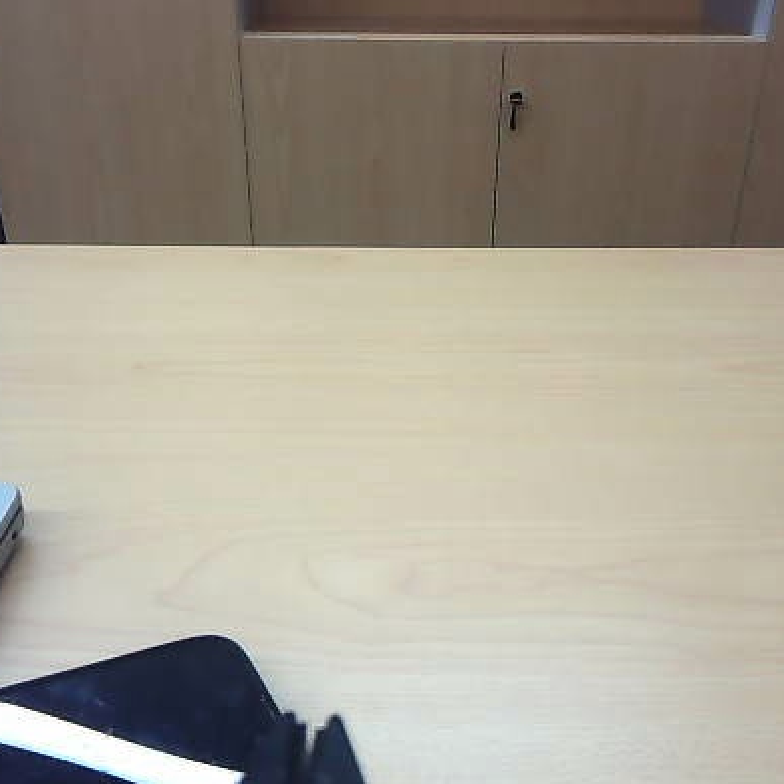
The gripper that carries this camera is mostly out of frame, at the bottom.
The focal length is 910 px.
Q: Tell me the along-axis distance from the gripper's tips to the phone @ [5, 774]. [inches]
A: Around 3.7 in to go.
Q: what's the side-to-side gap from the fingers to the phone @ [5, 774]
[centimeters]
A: From here, 9.9 cm left.
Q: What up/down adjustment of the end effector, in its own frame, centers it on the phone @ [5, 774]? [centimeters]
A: It's 13.4 cm down.
